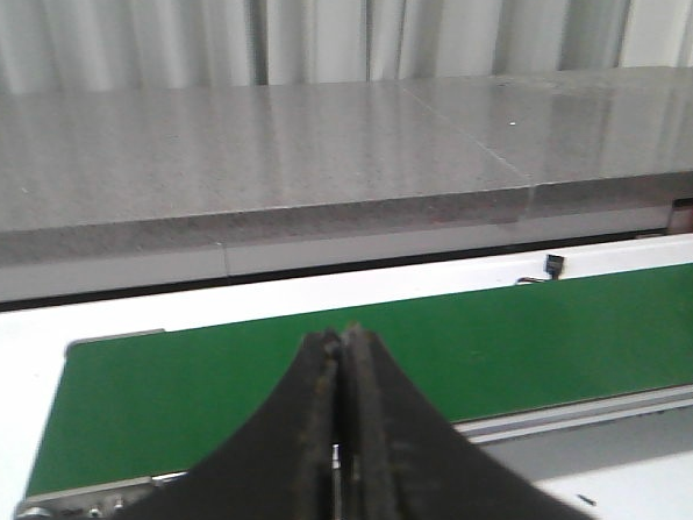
Prompt: I want the one farther from the camera, the point at (490, 313) or the point at (511, 83). Tell me briefly.
Response: The more distant is the point at (511, 83).

Prompt: How far does the camera sit from the point at (168, 468)? Tell me briefly.
Response: Maybe 14.3 inches.

Prompt: is the point at (237, 205) behind the point at (358, 385) depth-wise
Response: yes

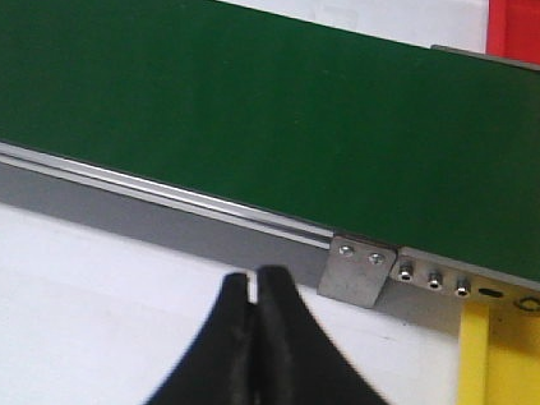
Prompt: I want the one farther from the camera, the point at (432, 238) or the point at (37, 212). Tell me briefly.
Response: The more distant is the point at (37, 212).

Prompt: How far does the camera sit from the point at (484, 111)? Tell me briefly.
Response: Maybe 14.7 inches.

Prompt: is the point at (539, 293) behind the point at (190, 249) depth-wise
Response: no

